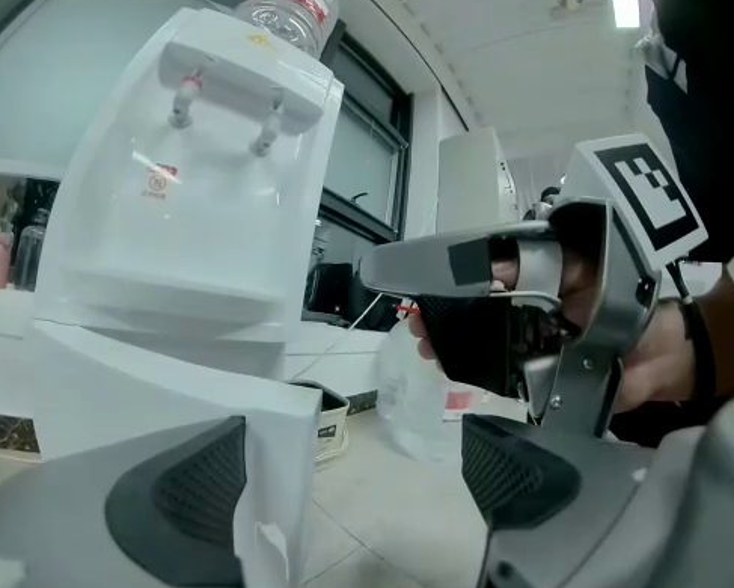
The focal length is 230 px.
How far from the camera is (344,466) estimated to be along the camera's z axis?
54.2 centimetres

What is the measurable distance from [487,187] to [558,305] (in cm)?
155.1

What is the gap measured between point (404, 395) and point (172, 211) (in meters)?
0.787

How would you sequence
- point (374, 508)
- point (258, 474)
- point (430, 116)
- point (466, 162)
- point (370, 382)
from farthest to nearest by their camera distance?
point (430, 116) → point (466, 162) → point (370, 382) → point (374, 508) → point (258, 474)

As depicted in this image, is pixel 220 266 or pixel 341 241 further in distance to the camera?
pixel 341 241

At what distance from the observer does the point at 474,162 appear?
4.516ft

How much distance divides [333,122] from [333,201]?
3.024 ft

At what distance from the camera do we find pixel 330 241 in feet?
4.533

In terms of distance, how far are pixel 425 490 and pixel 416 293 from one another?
0.666 metres

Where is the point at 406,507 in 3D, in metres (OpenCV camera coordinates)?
(0.104, 0.513, 0.417)

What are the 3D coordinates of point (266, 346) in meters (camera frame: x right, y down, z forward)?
(-0.136, 0.069, 0.283)

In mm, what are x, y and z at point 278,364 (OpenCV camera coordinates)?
(-125, 98, 296)

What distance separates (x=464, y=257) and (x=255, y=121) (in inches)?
13.10

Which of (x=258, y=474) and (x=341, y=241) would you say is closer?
(x=258, y=474)

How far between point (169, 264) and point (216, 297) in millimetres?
80

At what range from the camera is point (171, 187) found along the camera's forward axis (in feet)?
0.630

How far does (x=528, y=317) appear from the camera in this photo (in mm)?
116

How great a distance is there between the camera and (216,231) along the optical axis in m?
0.230

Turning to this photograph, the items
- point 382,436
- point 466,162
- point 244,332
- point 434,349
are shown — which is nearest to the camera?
point 434,349

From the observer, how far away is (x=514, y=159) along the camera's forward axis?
7.763 ft

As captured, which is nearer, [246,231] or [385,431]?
[246,231]

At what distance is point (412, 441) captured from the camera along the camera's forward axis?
673 millimetres

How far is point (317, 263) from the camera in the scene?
1.340m
